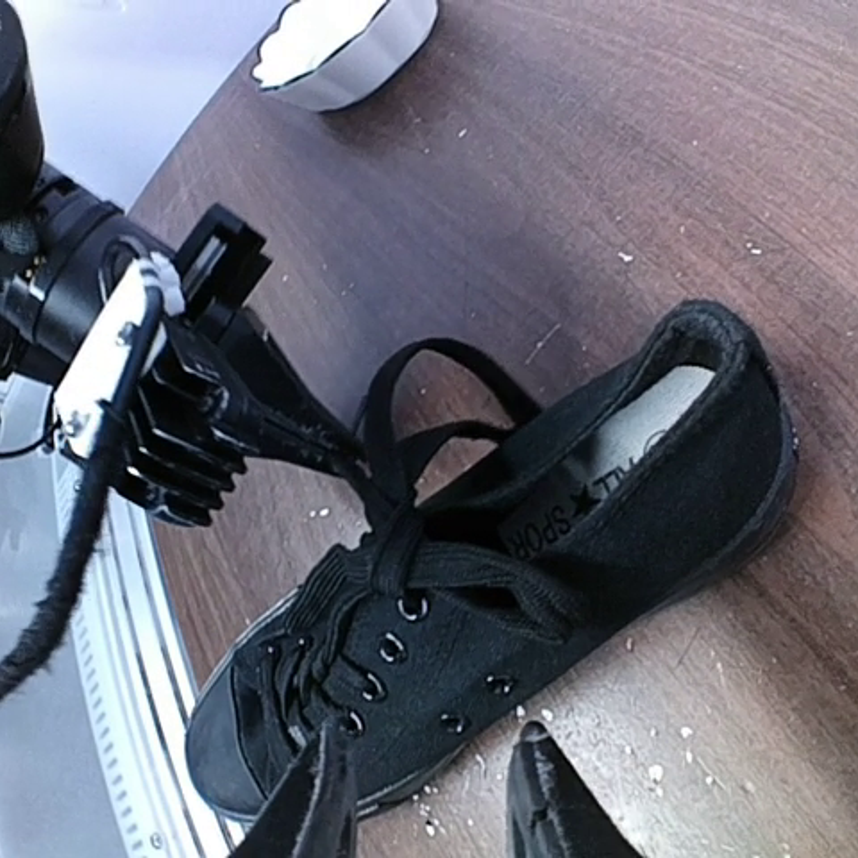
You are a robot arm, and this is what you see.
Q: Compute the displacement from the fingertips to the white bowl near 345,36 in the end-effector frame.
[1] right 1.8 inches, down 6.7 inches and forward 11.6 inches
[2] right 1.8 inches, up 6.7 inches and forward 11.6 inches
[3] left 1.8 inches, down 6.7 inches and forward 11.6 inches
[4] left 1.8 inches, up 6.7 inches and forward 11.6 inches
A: 4
